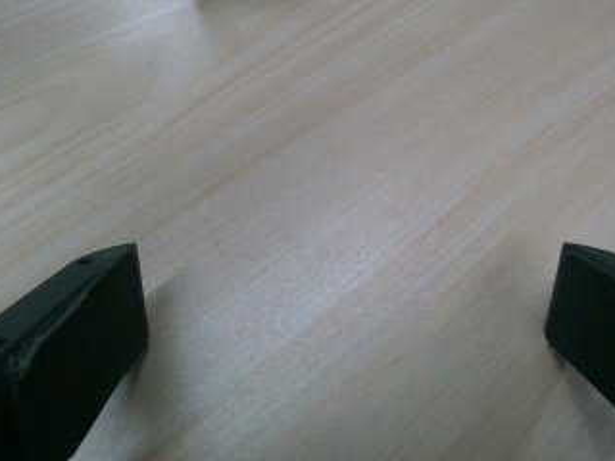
the spot at (95, 319) range from camera (cm) = 6.7
the spot at (310, 156) depth from viewpoint (cm) = 13.2
camera depth of the spot at (444, 139) (cm) = 13.7
nearer item, the spot at (442, 89) vs the spot at (496, 198) = spot at (496, 198)
depth to the spot at (141, 33) (cm) = 15.7
sensor-to-spot at (339, 114) distance (cm) = 14.0
